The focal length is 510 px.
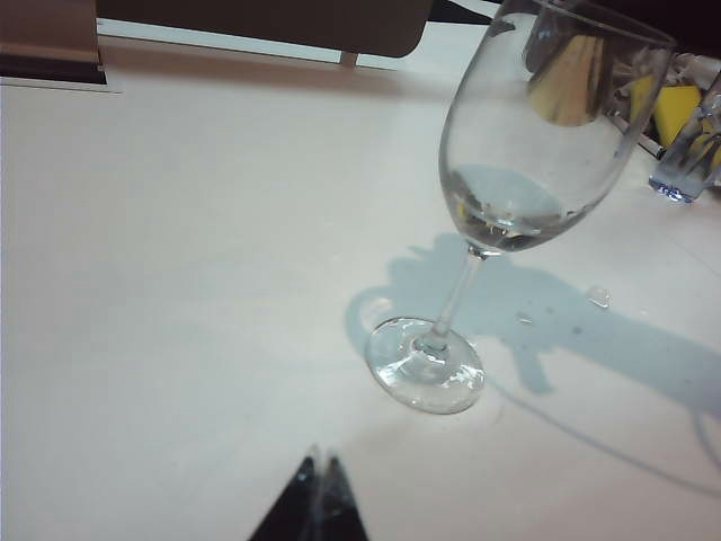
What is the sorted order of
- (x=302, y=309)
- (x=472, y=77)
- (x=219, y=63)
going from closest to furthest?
(x=472, y=77), (x=302, y=309), (x=219, y=63)

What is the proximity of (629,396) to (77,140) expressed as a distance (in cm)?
44.3

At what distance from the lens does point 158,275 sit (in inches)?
12.24

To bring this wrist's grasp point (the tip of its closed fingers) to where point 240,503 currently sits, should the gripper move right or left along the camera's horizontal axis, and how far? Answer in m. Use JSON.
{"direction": "left", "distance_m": 0.046}

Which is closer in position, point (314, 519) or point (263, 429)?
point (314, 519)

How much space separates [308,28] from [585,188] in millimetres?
547

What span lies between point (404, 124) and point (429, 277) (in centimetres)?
28.8

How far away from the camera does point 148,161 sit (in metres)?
0.40

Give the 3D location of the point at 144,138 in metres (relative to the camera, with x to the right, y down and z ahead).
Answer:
(-0.189, -0.112, 0.430)

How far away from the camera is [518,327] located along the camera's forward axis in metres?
0.36

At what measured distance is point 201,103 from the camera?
20.02 inches

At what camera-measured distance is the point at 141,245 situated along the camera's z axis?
32.8cm

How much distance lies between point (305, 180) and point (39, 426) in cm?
28.1

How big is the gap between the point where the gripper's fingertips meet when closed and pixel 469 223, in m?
0.15

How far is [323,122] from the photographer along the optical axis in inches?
21.69

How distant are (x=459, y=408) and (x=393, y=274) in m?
0.12

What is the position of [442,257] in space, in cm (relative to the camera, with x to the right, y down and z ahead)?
(5.7, -1.1, 40.7)

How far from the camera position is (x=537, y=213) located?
0.21m

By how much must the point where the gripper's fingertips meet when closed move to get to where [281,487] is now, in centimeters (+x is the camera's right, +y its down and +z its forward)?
(-3.0, 5.8, 13.4)

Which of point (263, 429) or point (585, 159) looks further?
point (263, 429)

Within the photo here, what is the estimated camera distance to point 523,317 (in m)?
0.37

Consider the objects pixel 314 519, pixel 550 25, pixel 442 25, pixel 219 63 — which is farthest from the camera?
pixel 442 25

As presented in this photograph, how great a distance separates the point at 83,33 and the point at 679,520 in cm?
64.0

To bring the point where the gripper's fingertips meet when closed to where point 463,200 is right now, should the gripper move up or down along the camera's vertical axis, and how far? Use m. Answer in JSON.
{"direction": "up", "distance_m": 0.069}

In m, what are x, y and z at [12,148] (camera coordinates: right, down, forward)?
(-0.259, -0.090, 0.371)

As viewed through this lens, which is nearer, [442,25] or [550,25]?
[550,25]

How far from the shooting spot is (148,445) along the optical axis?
22.8cm
